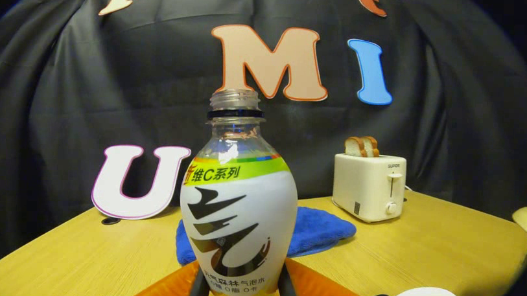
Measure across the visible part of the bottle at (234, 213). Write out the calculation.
Actual span ≈ 5.1 cm
Opposite edges: (182, 213), (295, 213)
Span in the image = 295 - 182 = 113 px
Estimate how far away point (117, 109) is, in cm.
56.3
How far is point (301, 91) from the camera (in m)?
0.609
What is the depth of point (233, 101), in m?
0.090
